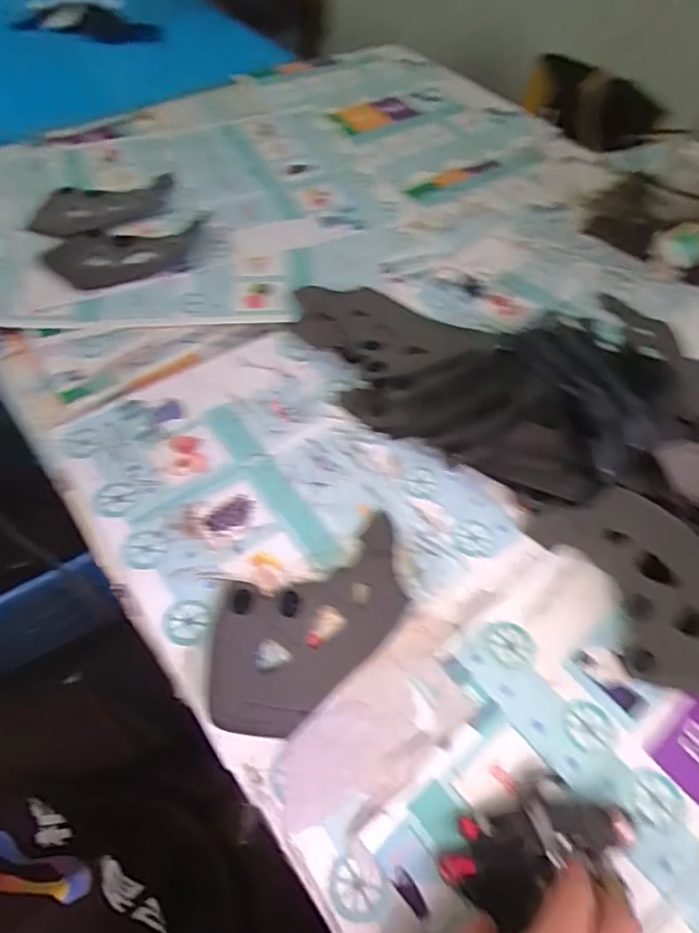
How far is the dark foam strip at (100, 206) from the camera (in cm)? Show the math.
Edges: (32, 217), (170, 199)
True size: about 20.1 cm
Size in pixels = sqrt((170 - 32)^2 + (217 - 199)^2) = 139 px
Focal length: about 590 px
Depth = focal length * true size / size in pixels = 590 * 20.1 / 139 = 85.3 cm
